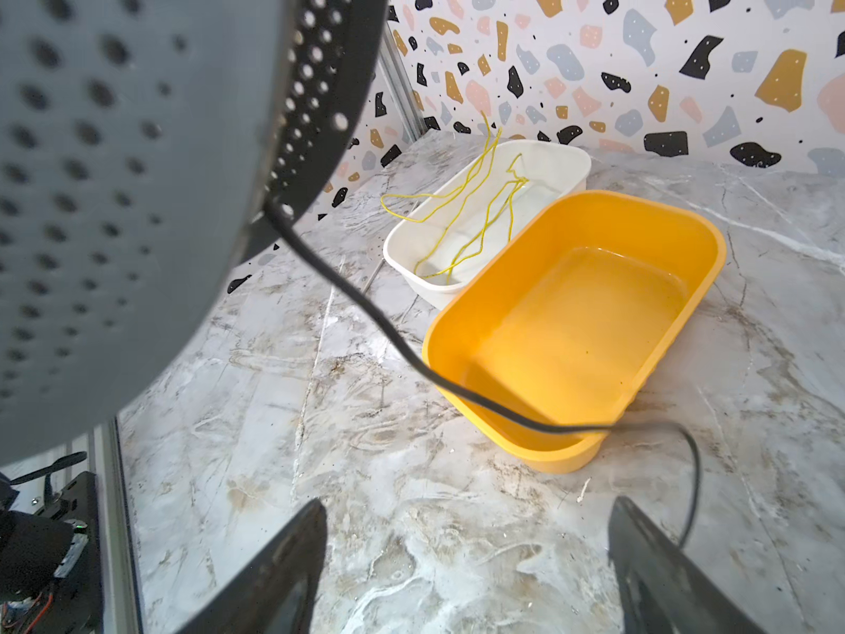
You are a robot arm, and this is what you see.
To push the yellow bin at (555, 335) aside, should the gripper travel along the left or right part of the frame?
Right.
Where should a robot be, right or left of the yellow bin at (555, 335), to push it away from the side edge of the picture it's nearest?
Right.
